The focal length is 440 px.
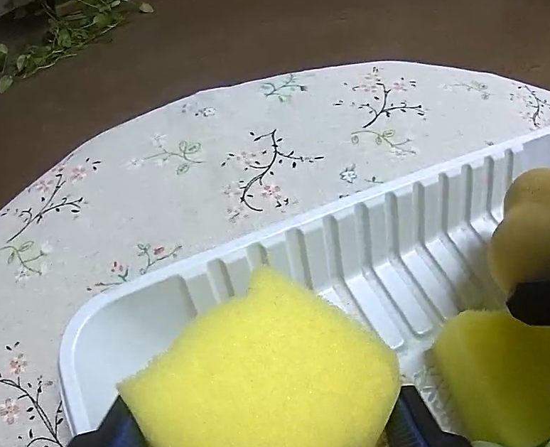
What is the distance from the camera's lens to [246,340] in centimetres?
11.1

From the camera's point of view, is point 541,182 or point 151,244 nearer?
point 541,182

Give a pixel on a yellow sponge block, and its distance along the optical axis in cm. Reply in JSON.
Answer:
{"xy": [527, 382], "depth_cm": 13.0}

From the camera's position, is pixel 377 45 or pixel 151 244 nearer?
pixel 151 244

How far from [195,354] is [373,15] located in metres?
1.42

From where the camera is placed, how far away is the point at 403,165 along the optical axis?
22.9 centimetres

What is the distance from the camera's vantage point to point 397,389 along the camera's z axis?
0.340 feet

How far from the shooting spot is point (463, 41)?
4.010ft

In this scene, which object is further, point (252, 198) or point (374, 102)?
point (374, 102)

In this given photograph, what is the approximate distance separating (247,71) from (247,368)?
1.07 metres

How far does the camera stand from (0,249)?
19.4cm

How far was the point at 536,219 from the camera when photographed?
138mm

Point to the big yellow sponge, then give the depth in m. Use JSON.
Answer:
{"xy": [264, 396], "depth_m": 0.099}

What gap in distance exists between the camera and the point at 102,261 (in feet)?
0.63

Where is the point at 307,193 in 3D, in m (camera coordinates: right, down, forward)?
(0.016, -0.015, 0.216)

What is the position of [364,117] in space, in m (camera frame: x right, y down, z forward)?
(0.053, -0.064, 0.253)

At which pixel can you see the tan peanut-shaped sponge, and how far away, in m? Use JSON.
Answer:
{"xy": [541, 226], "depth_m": 0.136}

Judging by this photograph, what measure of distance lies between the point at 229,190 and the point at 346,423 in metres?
0.14

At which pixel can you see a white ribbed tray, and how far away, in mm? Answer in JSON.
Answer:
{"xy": [342, 226], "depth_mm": 172}

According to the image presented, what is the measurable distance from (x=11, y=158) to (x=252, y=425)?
108.0cm

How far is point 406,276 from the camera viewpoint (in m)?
0.19

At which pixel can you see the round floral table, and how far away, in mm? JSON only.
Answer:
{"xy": [200, 162], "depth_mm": 230}
